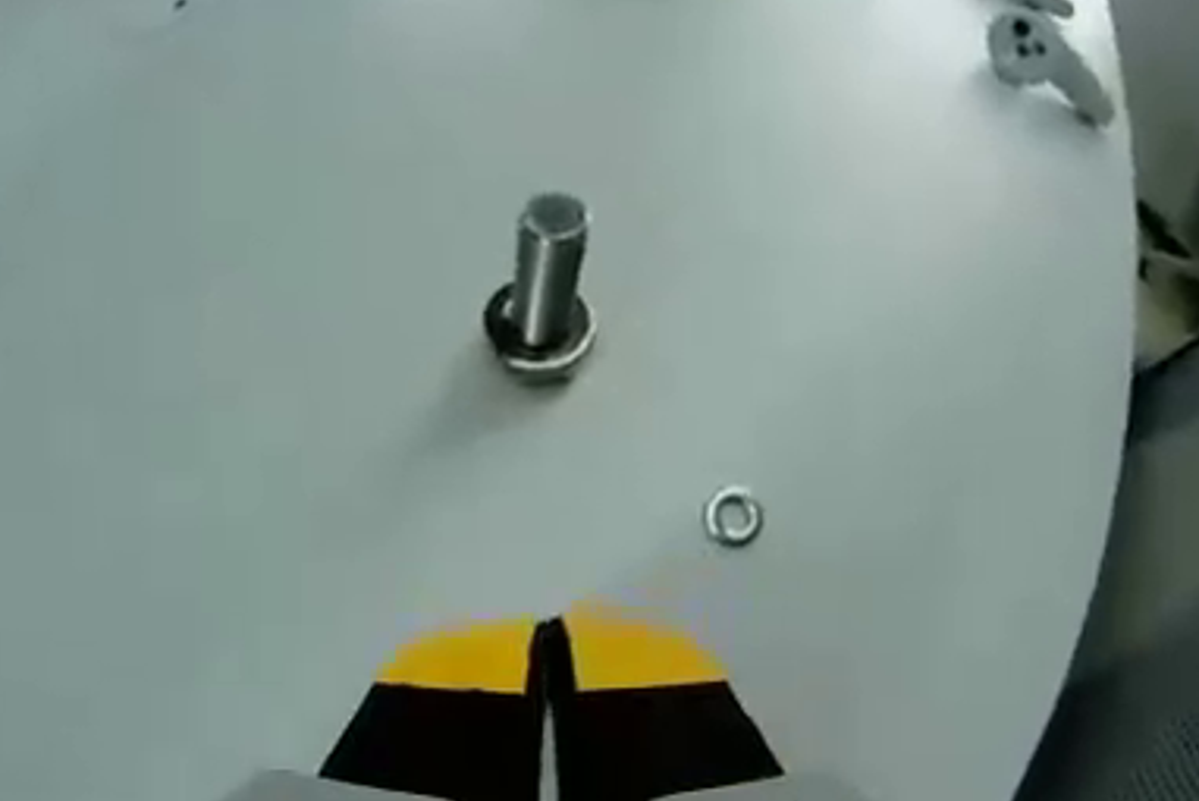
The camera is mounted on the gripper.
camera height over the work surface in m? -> The camera is at 0.197 m.
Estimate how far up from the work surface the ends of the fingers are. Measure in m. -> The drop is 0.066 m.
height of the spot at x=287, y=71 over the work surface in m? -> It's 0.000 m up.
